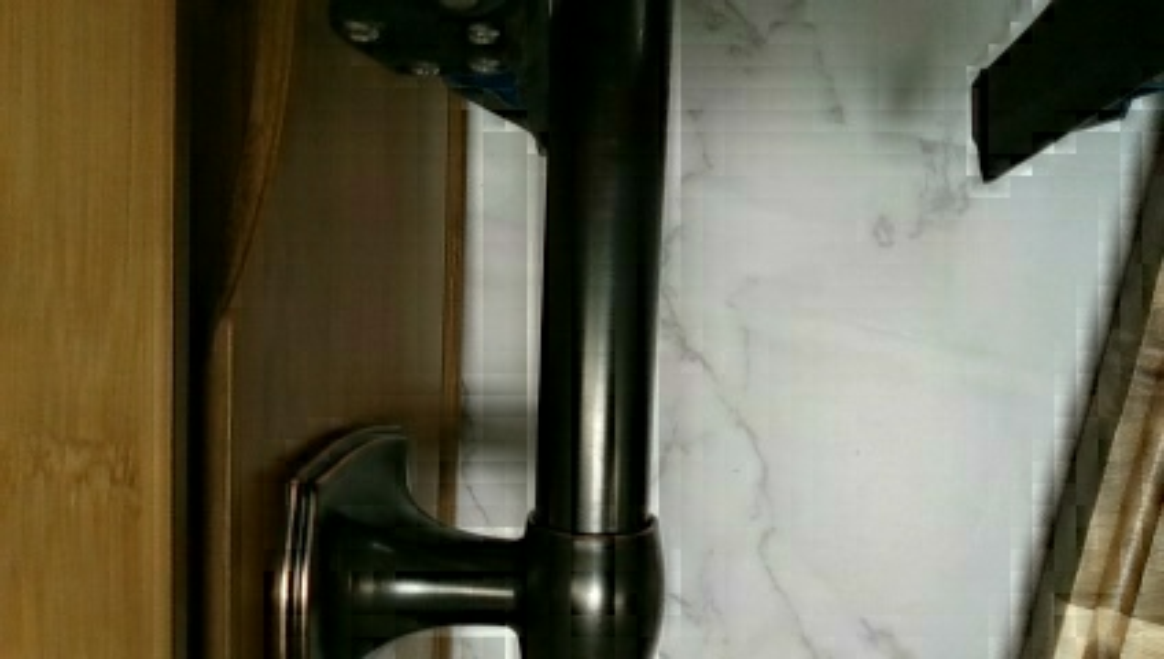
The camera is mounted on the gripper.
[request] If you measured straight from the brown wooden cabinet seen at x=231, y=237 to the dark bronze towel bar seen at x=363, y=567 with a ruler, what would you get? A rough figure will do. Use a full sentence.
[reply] Taking depth into account, the brown wooden cabinet seen at x=231, y=237 and the dark bronze towel bar seen at x=363, y=567 are 0.06 m apart.
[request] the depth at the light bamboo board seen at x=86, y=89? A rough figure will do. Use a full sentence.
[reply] The estimated depth of the light bamboo board seen at x=86, y=89 from the camera is 0.11 m.
